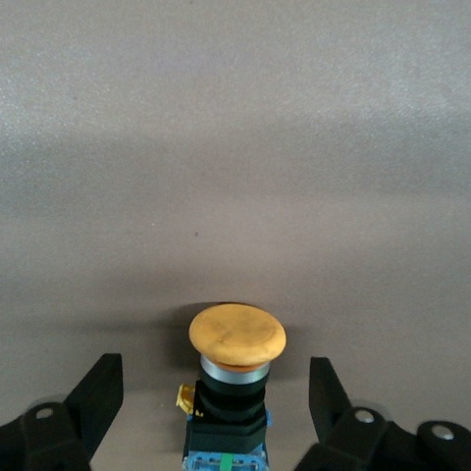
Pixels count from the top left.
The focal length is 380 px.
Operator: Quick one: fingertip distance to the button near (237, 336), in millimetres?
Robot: 32 millimetres
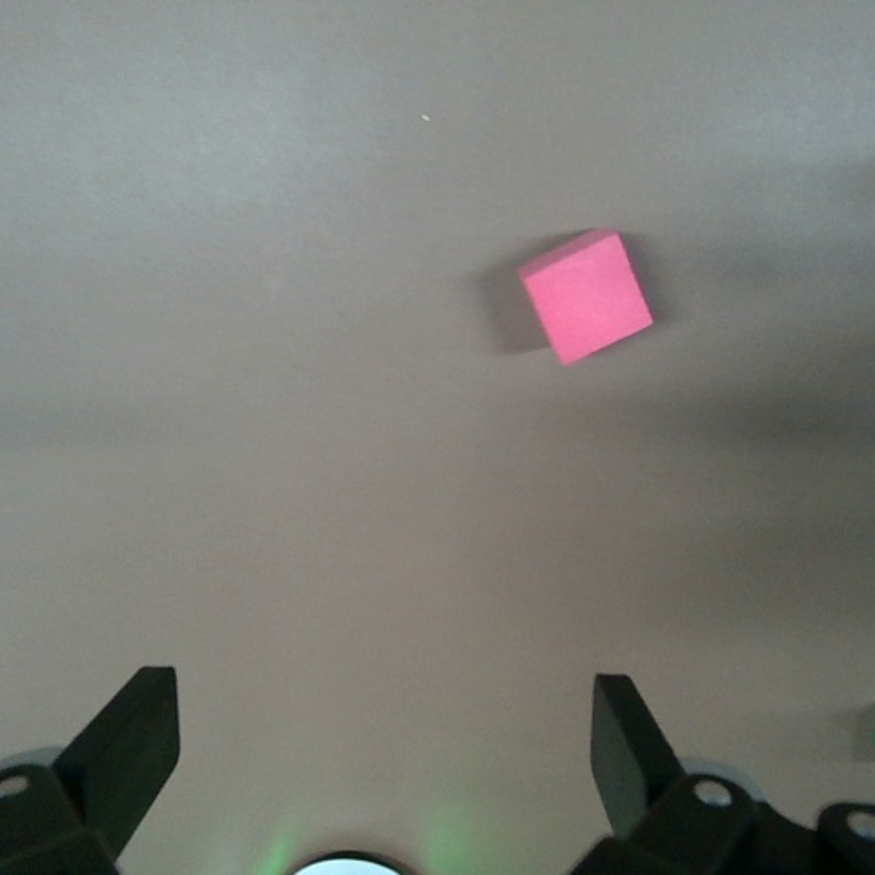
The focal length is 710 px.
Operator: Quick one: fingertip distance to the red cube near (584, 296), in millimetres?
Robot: 314 millimetres
